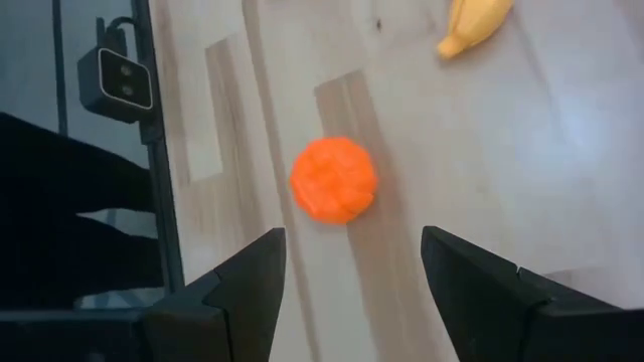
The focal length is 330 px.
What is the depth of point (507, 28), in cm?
19.3
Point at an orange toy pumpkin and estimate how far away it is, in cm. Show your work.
Location: (334, 181)
Edge pixels: (304, 150), (364, 210)
Size in pixels = √((364 − 304)² + (210 − 150)²) = 85 px
Actual size ≈ 4.8 cm
Depth = focal length × actual size ÷ size in pixels = 330 × 4.8 ÷ 85 = 18.6 cm
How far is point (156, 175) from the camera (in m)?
0.28
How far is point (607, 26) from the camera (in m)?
0.17
